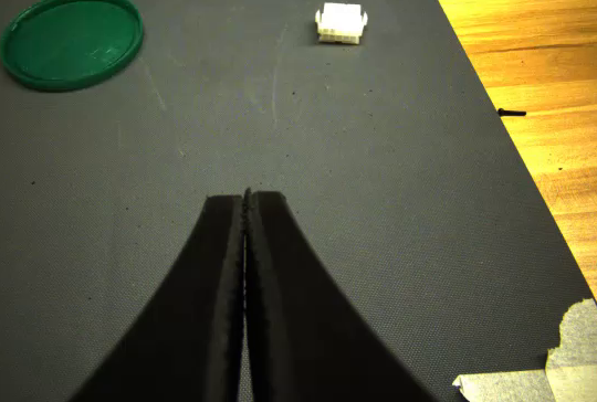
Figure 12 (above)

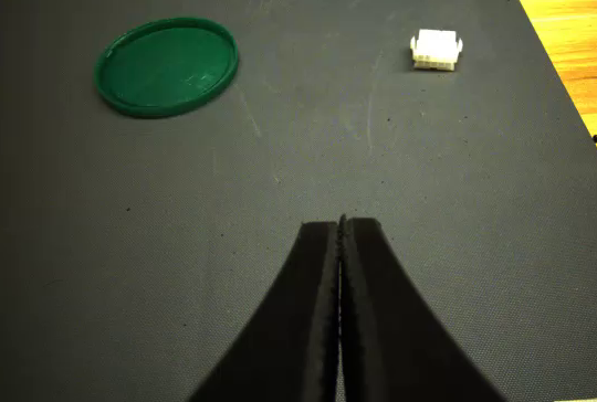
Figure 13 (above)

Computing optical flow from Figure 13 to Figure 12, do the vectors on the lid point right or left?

Left

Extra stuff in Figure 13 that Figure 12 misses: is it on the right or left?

Left

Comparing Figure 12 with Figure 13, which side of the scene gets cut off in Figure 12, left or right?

Left

